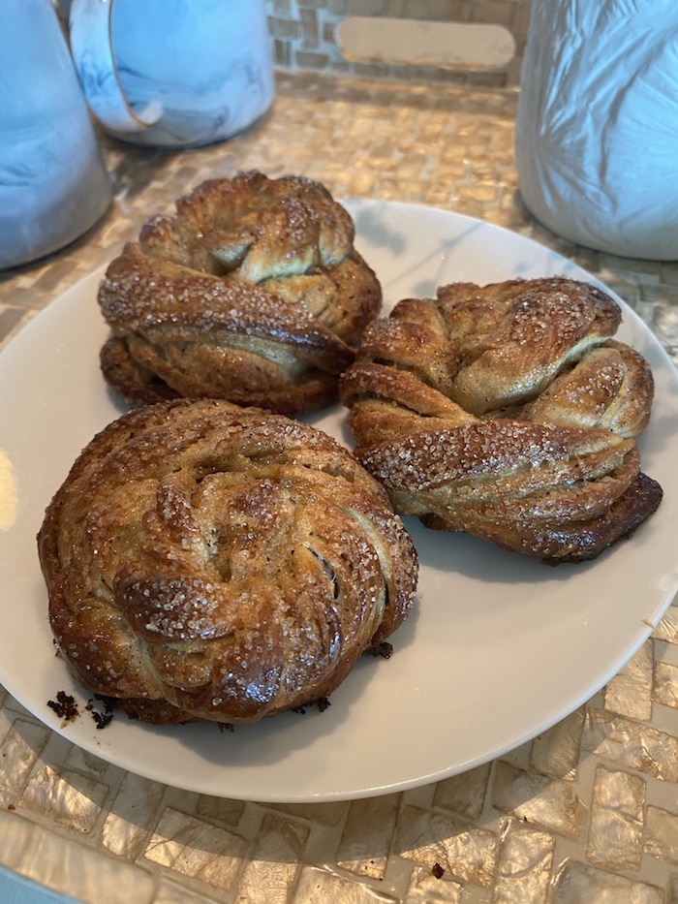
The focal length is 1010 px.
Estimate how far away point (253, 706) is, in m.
0.267
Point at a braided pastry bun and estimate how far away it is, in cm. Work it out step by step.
Pixel: (221, 562)
Edges: (41, 562), (416, 565)
Apparent size = sqrt((416 - 41)^2 + (565 - 562)^2) = 375 px
Actual size: about 10.5 cm
Depth = focal length * actual size / apparent size = 1010 * 10.5 / 375 = 28.3 cm
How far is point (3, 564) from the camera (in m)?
0.316
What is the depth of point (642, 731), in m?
0.300
